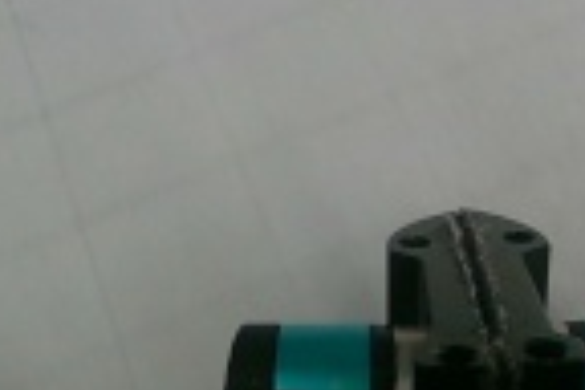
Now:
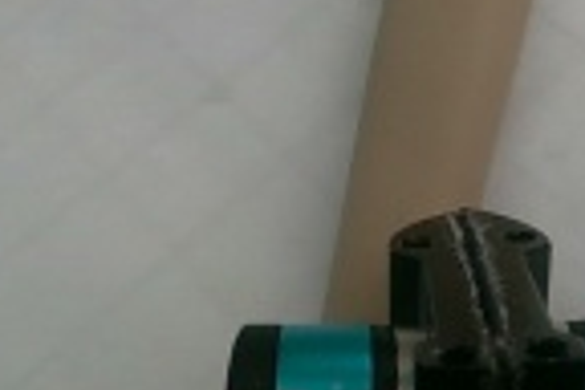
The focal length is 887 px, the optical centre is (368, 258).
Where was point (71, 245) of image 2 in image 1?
out of view
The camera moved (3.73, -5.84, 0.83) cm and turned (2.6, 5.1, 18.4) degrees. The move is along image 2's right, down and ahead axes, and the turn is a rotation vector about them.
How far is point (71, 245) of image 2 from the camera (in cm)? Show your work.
Match in image 1: out of view, so can't triangulate
Estimated depth ≈ 14.0 cm
